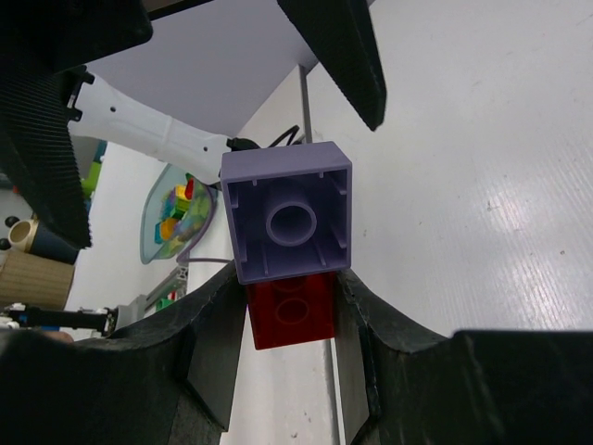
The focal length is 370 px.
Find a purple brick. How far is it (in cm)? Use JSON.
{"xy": [287, 194], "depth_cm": 9.5}
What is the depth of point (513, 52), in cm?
36.2
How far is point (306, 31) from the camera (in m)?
0.09
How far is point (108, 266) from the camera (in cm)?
150.1
